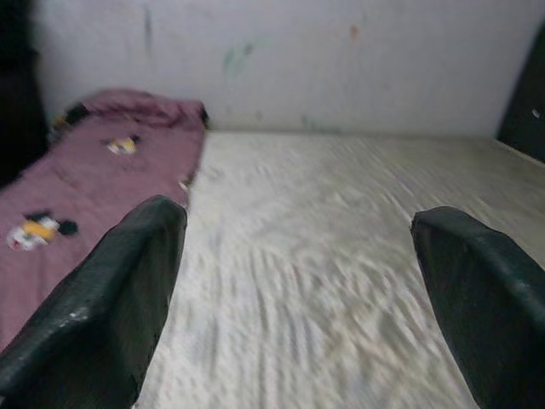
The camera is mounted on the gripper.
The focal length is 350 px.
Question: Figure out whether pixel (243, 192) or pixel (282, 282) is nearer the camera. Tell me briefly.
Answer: It looks like pixel (282, 282) is nearer.

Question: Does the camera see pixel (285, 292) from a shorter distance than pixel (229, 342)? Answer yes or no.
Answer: No.

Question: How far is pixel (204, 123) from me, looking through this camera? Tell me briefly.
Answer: 132.7cm.

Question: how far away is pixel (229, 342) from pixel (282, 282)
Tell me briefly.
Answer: 15.8cm or so.

